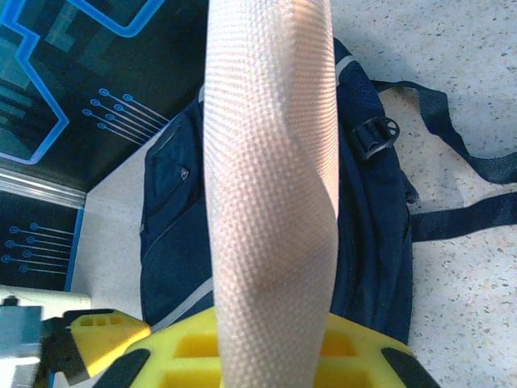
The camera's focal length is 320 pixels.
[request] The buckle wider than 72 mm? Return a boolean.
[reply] False
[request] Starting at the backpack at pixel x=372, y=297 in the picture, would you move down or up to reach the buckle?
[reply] Up
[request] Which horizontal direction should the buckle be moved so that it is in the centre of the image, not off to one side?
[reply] Left
